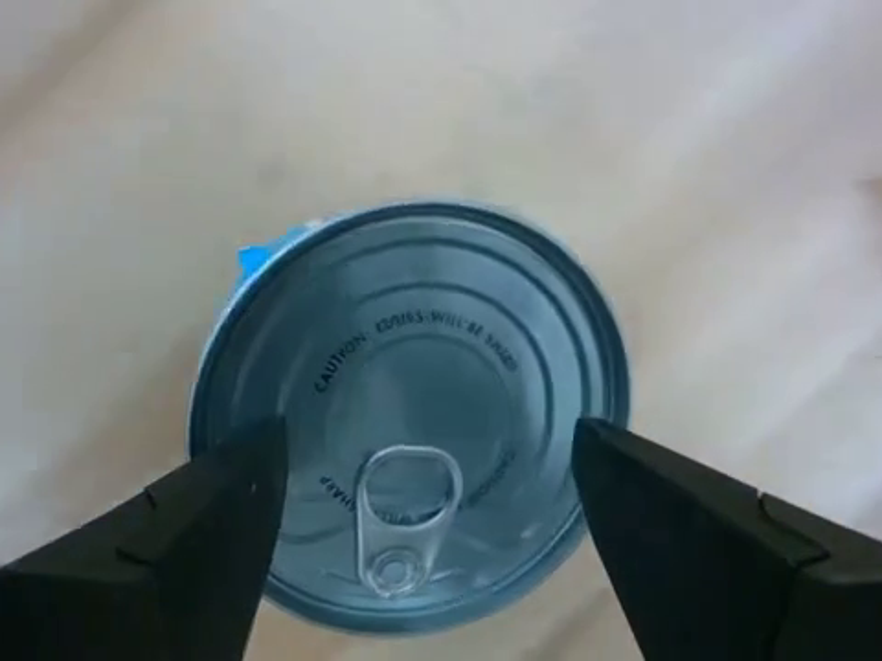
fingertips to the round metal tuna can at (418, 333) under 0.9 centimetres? No
